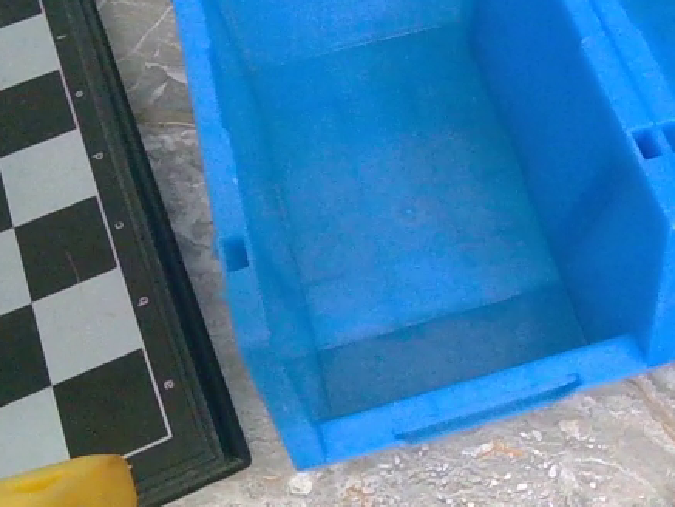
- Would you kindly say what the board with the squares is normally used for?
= Playing chess or draughts.
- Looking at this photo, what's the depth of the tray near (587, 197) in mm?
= 237
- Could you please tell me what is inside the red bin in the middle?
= The bin is blue, and it's empty.
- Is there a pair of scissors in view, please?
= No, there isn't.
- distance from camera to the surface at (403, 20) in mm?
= 349
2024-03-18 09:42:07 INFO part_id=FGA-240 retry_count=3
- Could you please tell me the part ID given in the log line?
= FGA-240
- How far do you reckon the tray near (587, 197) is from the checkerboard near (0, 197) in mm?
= 268
